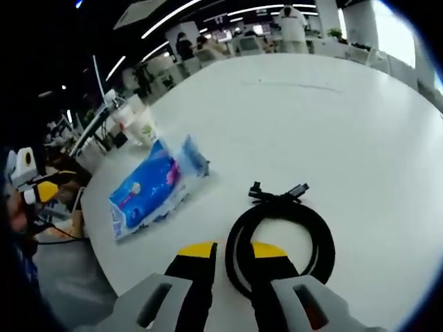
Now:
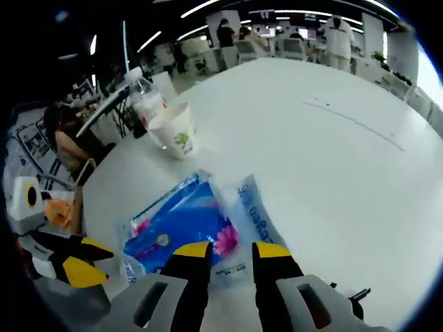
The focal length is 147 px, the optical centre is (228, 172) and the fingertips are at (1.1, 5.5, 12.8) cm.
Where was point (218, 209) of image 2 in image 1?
[167, 155]
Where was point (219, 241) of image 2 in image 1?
[169, 176]
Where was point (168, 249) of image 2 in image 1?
[141, 195]
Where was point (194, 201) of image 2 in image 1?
[153, 155]
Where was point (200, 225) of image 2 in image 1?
[158, 170]
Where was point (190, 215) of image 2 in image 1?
[151, 166]
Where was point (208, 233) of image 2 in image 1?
[163, 175]
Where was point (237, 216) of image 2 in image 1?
[179, 159]
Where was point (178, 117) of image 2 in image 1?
[142, 115]
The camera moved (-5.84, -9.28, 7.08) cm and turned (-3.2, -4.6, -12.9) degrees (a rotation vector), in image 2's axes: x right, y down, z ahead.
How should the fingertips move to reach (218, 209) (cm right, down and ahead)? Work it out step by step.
Same point in image 1: (167, 155)
Lens distortion: small
Without the rotation = (167, 155) rotated by (3.2, 4.6, 12.9) degrees = (186, 136)
Parallax in y = 136 - 209 = -73 px
Pixels from centre = 136 - 172 = -36 px
Depth = (focal length * move down - pixels from centre * move ahead) / parallax = (147 * (-9.28) - (-36) * 7.08) / (-73) = (-1364.16 - (-254.88)) / (-73) = -1109.28 / (-73) = 15.2 cm
Right of the camera = (x - centre x) * depth / focal length = (218 - 228) * 15.2 / 147 = -1.0 cm
Down from the camera = (y - centre y) * depth / focal length = (209 - 172) * 15.2 / 147 = 3.8 cm
From the fingertips = (right, down, depth) - fingertips = (-1.0, 3.8, 15.2) - (1.1, 5.5, 12.8) = (-2.1, -1.7, 2.4) cm
Would the fingertips close on that exact spot? no
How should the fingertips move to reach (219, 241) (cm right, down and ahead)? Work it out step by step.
Same point in image 1: (169, 176)
Lens distortion: too large to triangulate
Depth by eye ~ 13.6 cm
Right of the camera ~ -0.9 cm
Down from the camera ~ 7.0 cm
From the fingertips = (right, down, depth) - fingertips = (-0.9, 7.0, 13.6) - (1.1, 5.5, 12.8) = (-2.0, 1.5, 0.8) cm
Would the fingertips close on that exact spot? maybe
